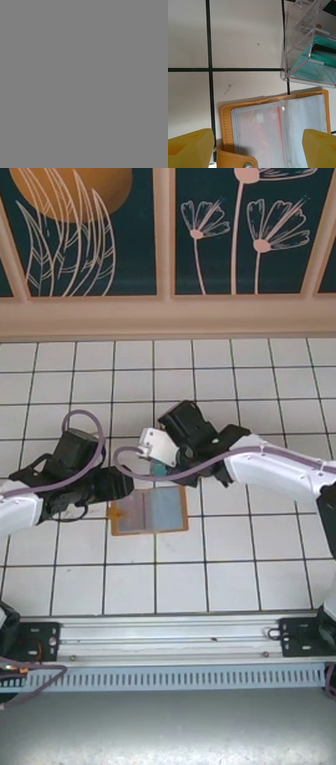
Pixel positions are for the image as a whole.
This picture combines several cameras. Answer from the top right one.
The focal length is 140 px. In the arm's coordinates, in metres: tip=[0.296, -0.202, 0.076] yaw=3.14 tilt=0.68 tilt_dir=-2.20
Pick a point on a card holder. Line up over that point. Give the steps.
Card holder: pixel (227, 112)
Where the gripper would land: (232, 120)
Gap right in the picture ≈ -0.005 m
Gap up in the picture ≈ 0.009 m
Picture right, in the arm's axes = (cos(yaw), sin(yaw)) = (cos(3.14), sin(3.14)) = (-1.000, 0.002)
Picture up, in the arm's axes = (-sin(yaw), cos(yaw)) = (-0.002, -1.000)
Move = gap right × picture right + gap up × picture up = -0.005 × (-1.000, 0.002) + 0.009 × (-0.002, -1.000) = (0.005, -0.009) m
Goal = tip + move = (0.296, -0.202) + (0.005, -0.009) = (0.301, -0.211) m
Distance to move = √(0.005² + (-0.009)²) = 0.010 m
Lined up already (within 0.02 m)? 0.010 < 0.02, so yes
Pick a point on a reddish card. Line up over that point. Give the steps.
Reddish card: pixel (262, 127)
Where the gripper would land: (232, 120)
Gap right in the picture ≈ 0.036 m
Gap up in the picture ≈ -0.012 m
Picture right, in the arm's axes = (cos(yaw), sin(yaw)) = (cos(3.14), sin(3.14)) = (-1.000, 0.002)
Picture up, in the arm's axes = (-sin(yaw), cos(yaw)) = (-0.002, -1.000)
Move = gap right × picture right + gap up × picture up = 0.036 × (-1.000, 0.002) + (-0.012) × (-0.002, -1.000) = (-0.036, 0.012) m
Goal = tip + move = (0.296, -0.202) + (-0.036, 0.012) = (0.260, -0.190) m
Distance to move = √((-0.036)² + 0.012²) = 0.038 m
Lined up already (within 0.02 m)? 0.038 ≥ 0.02, so no
